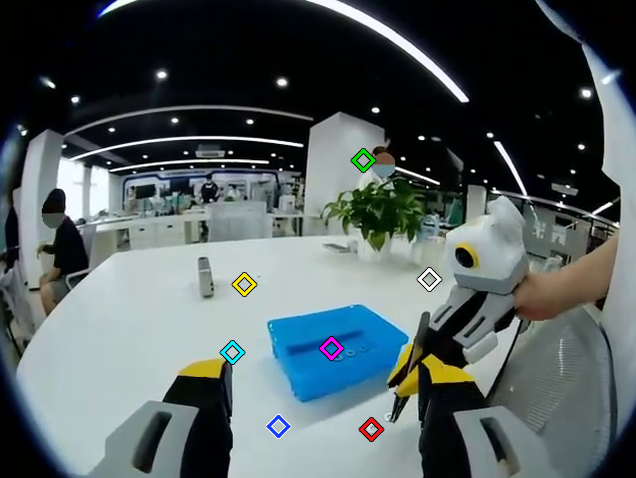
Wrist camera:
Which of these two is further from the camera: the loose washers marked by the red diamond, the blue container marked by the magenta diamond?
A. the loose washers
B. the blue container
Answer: B. the blue container
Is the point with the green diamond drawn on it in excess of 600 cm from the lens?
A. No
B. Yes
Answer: A. No
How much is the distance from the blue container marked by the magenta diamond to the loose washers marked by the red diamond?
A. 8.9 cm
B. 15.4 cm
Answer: B. 15.4 cm
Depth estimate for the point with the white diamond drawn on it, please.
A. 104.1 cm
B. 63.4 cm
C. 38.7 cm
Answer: B. 63.4 cm
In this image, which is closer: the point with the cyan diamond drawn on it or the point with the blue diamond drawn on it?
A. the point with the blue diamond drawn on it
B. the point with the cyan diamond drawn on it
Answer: A. the point with the blue diamond drawn on it
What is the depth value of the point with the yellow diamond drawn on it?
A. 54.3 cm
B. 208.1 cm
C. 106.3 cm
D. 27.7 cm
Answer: A. 54.3 cm
